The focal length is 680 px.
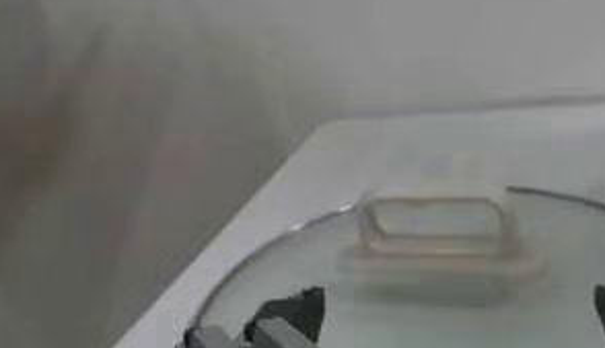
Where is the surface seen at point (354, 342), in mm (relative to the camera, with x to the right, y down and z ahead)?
(29, 88, 360)

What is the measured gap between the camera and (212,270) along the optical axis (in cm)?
47.1

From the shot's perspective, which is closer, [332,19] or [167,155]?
[332,19]

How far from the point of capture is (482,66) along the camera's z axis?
0.68 m

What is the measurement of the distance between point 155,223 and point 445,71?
0.41 meters

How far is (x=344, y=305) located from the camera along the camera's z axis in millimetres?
396

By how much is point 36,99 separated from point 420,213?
59.7cm

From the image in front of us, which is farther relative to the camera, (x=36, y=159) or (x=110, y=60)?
(x=36, y=159)

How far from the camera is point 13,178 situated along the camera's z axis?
923 mm

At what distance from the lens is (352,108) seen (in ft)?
2.44

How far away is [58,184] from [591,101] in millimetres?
649

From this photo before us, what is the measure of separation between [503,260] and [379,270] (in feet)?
0.23

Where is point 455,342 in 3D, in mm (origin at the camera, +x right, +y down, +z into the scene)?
(79, 86, 341)

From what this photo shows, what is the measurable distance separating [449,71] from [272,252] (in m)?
0.32

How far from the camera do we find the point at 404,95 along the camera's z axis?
72.0cm

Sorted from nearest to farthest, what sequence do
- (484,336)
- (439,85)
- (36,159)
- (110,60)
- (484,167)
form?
(484,336) < (484,167) < (439,85) < (110,60) < (36,159)

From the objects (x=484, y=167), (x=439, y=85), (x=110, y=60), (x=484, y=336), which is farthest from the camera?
(x=110, y=60)

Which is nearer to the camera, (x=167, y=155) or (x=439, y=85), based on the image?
(x=439, y=85)

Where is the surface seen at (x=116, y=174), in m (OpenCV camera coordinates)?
(-0.219, -0.002, 0.875)

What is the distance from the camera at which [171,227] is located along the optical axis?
88.0 cm

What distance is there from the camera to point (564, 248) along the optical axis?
40.3cm

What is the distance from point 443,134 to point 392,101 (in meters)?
0.10

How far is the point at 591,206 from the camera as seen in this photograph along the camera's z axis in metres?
0.44
